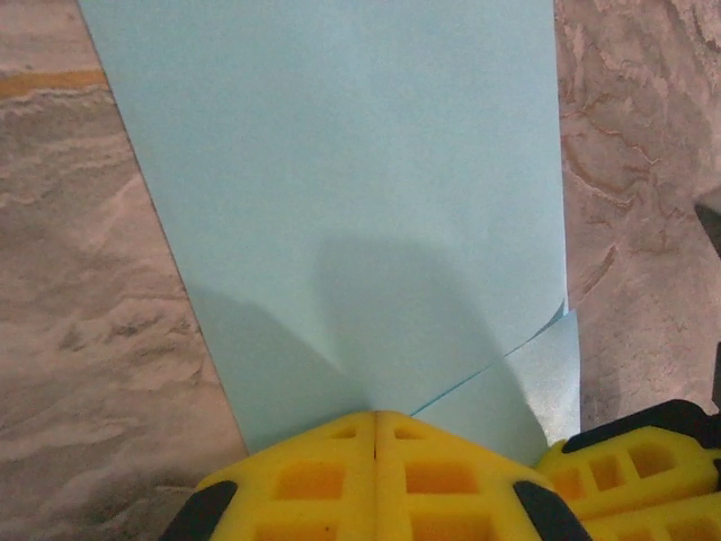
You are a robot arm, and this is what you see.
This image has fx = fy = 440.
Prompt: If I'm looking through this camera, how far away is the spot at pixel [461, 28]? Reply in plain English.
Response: The camera is separated from the spot at pixel [461, 28] by 0.097 meters.

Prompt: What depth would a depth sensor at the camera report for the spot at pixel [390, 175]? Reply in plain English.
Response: The distance from the camera to the spot at pixel [390, 175] is 0.090 meters.

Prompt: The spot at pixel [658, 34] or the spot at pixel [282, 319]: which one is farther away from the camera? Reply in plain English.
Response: Out of the spot at pixel [658, 34] and the spot at pixel [282, 319], the one further from the camera is the spot at pixel [658, 34].

